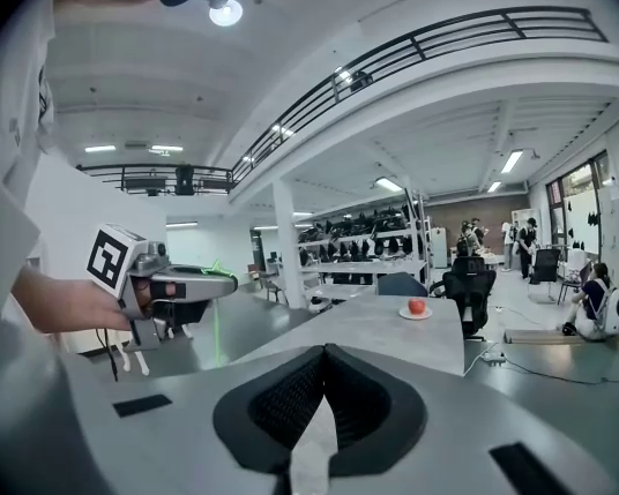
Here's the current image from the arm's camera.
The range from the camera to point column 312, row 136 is 2.26 m.
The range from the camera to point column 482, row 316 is 1.17 m.
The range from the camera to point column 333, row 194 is 4.75 m.
